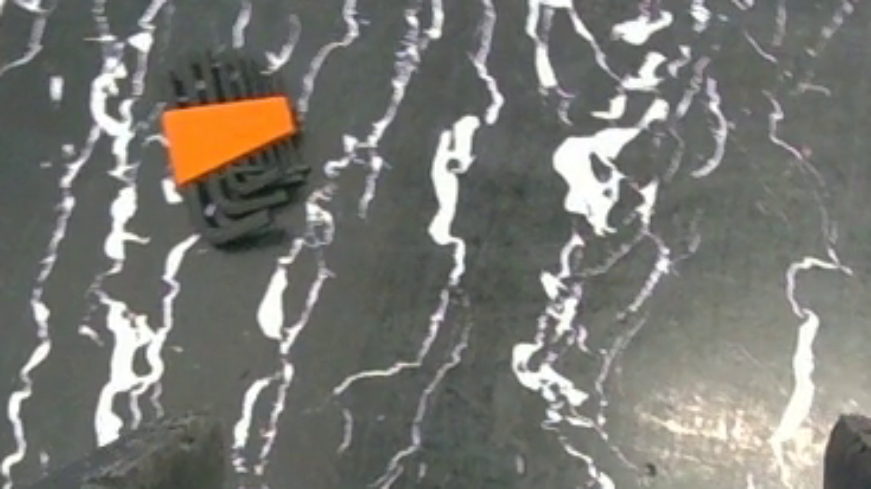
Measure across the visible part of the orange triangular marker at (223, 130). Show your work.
Physical size ~ 5.1 cm
Endpoints: (167, 149), (293, 107)
Size in the image = sqrt((293 - 167)**2 + (149 - 107)**2) = 133 px
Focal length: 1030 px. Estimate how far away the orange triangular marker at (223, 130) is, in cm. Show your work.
Distance from the camera = focal length * physical size / size in the image = 1030 * 5.1 / 133 = 39.5 cm
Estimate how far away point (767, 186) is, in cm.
38.8
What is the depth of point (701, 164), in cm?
39.2
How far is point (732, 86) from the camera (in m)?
0.40
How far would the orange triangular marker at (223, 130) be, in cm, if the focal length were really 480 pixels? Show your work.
Distance from the camera = focal length * physical size / size in the image = 480 * 5.1 / 133 = 18.4 cm
